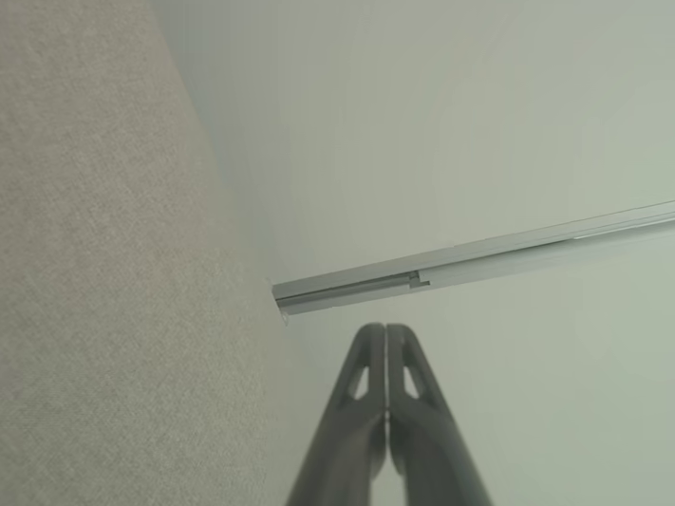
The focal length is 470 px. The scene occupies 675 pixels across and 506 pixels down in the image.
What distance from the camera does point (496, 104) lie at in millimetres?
649

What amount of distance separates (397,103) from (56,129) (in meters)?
0.504

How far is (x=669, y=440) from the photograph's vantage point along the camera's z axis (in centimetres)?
87.2

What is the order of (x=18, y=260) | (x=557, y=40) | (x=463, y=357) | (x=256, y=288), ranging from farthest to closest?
(x=463, y=357) > (x=557, y=40) > (x=256, y=288) > (x=18, y=260)

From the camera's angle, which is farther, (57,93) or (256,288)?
(256,288)

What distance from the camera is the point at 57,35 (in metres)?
0.252

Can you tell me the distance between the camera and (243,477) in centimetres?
29.8

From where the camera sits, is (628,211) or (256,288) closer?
(256,288)

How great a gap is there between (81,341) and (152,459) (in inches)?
2.65

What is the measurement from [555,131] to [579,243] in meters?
0.190

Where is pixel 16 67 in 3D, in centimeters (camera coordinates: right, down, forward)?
(-13.5, -7.8, 21.9)

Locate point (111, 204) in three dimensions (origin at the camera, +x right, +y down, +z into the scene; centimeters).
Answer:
(-11.3, -2.4, 25.4)

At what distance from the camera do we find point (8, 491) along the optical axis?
0.523ft

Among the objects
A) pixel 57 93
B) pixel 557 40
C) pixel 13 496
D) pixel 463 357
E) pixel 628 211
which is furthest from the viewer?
pixel 463 357

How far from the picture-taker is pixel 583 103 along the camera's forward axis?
631 millimetres

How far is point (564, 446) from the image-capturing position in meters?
0.909

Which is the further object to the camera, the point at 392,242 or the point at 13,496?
the point at 392,242

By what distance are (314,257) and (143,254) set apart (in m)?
0.517

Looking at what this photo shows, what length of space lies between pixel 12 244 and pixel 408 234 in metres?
0.605

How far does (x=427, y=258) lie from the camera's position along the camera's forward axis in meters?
0.760

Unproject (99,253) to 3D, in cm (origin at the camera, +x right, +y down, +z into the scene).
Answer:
(-11.1, 0.1, 23.4)

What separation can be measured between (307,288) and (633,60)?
585 millimetres

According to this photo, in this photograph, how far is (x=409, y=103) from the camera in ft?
2.170
